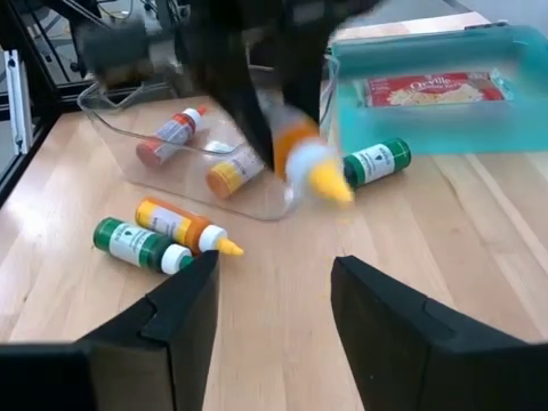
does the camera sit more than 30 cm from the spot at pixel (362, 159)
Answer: Yep
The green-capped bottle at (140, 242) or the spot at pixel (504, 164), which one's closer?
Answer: The green-capped bottle at (140, 242)
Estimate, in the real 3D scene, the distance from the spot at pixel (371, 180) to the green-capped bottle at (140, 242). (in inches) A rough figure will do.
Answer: 9 in
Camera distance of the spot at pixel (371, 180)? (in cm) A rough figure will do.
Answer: 40 cm
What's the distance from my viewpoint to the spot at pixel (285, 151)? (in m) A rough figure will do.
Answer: 0.20 m
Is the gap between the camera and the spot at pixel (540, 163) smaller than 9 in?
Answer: Nope
